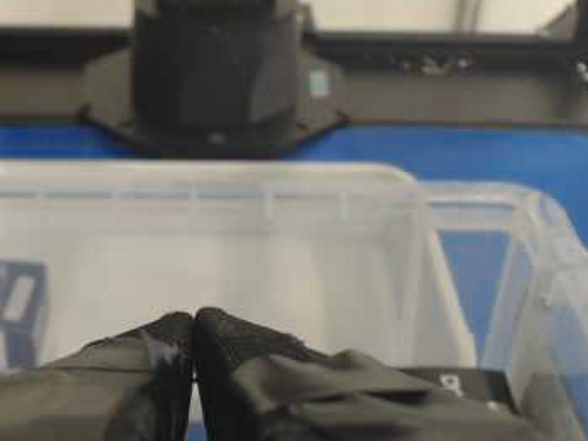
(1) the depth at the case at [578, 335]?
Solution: Approximately 38.0 cm.
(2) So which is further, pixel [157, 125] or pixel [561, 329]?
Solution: Pixel [157, 125].
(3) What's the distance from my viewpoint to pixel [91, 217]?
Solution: Approximately 44.3 cm.
